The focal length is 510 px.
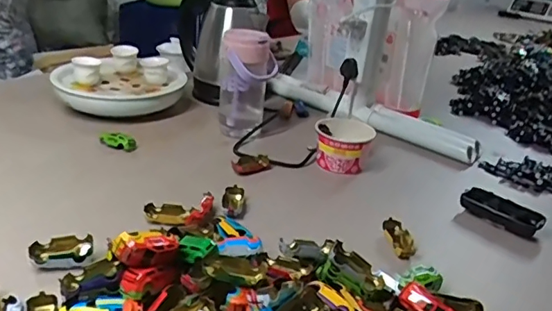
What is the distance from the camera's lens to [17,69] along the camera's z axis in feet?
7.074

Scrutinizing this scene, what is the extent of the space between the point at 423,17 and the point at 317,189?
415mm

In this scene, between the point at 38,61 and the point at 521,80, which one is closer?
the point at 521,80

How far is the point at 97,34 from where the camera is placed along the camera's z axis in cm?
239.3

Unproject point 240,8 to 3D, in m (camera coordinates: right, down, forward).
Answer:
(-0.071, -0.292, 1.020)

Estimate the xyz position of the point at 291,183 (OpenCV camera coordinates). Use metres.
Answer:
(0.023, 0.042, 0.765)

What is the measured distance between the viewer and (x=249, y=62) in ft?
2.794

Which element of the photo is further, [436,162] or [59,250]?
[436,162]

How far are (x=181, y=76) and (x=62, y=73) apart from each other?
22.1 cm

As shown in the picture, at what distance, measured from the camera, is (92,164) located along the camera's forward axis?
2.596 ft

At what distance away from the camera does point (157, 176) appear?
2.526ft

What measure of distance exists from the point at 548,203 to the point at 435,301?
35.3cm

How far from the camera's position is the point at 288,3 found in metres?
1.796

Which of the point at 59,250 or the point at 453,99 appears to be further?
the point at 453,99

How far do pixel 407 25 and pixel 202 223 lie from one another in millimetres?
571

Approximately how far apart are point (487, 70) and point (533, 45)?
0.140 metres

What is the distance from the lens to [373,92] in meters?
0.992

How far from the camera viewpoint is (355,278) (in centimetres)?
52.6

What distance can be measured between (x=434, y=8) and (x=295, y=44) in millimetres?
485

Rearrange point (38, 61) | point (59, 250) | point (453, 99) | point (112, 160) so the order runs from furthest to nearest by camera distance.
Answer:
point (38, 61)
point (453, 99)
point (112, 160)
point (59, 250)

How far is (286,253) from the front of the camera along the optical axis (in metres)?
0.568

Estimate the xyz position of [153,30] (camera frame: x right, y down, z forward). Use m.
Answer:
(-0.475, -0.486, 1.987)

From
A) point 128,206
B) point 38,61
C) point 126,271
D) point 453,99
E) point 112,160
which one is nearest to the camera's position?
point 126,271
